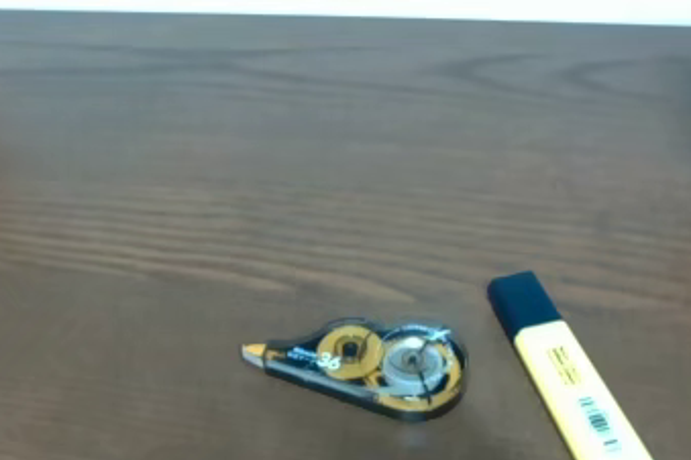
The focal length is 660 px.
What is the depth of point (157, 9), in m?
0.605
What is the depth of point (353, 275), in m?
0.338
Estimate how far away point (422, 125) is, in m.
0.445
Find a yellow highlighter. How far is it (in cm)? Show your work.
Position in the image: (608, 448)
Opposite edges: (546, 405), (598, 376)
Apparent span = √((598 − 546)² + (405 − 376)²) = 60 px
Real span ≈ 2.4 cm
Depth = focal length × real span ÷ apparent span = 660 × 2.4 ÷ 60 = 26.4 cm
